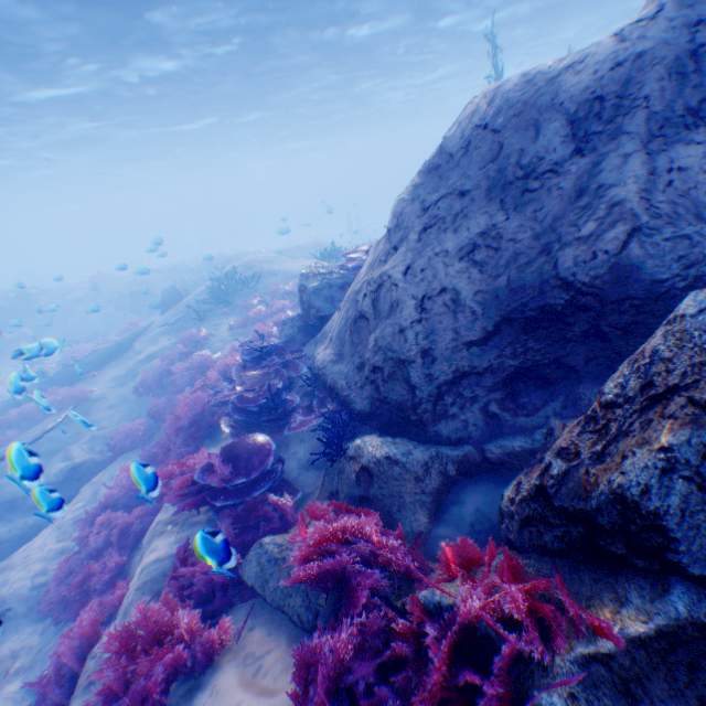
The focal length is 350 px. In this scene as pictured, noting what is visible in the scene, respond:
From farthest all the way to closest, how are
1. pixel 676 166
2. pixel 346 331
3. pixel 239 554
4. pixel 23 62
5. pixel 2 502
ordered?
pixel 23 62
pixel 2 502
pixel 346 331
pixel 239 554
pixel 676 166

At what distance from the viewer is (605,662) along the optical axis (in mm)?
1954

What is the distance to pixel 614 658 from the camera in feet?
6.36

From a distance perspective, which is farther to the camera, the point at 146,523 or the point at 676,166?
the point at 146,523

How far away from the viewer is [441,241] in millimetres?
4746

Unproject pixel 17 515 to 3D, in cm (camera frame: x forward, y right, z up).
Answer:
(976, -929, -450)

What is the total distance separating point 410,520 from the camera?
13.1 feet

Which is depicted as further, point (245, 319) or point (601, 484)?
point (245, 319)

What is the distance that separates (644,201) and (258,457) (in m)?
5.40

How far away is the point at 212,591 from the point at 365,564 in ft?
7.32

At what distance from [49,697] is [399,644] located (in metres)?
5.25

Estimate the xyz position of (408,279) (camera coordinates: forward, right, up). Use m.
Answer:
(4.82, 0.76, 1.00)

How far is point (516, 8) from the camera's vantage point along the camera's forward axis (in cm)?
1952

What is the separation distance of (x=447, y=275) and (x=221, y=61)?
21.2m

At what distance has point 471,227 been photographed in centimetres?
447

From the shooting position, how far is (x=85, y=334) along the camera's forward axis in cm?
2384

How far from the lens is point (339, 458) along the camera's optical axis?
486 cm

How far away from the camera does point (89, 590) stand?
6.15 metres

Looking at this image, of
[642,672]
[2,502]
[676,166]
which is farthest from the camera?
[2,502]

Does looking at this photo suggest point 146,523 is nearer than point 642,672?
No

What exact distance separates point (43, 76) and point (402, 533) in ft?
78.4

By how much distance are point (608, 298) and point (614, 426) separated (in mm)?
1603

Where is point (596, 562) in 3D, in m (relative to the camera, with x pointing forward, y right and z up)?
(2.43, 1.67, -1.44)
